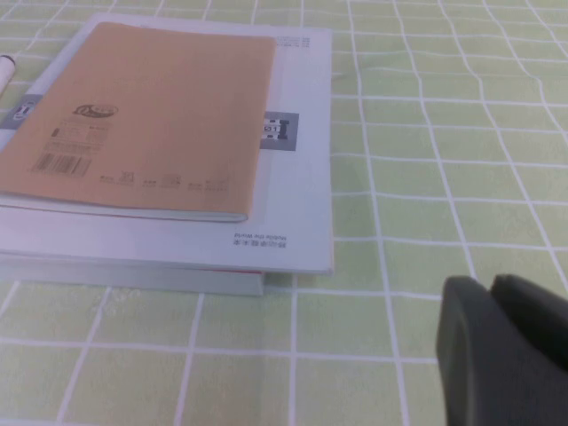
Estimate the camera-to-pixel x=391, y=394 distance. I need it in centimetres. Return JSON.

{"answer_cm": 23.6}

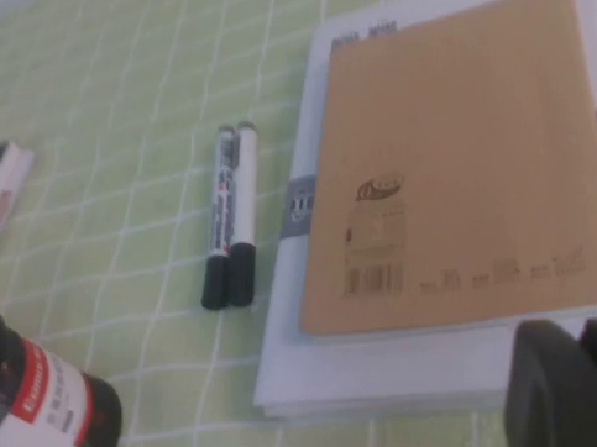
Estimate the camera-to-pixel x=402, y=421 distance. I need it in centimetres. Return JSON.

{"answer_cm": 33.9}

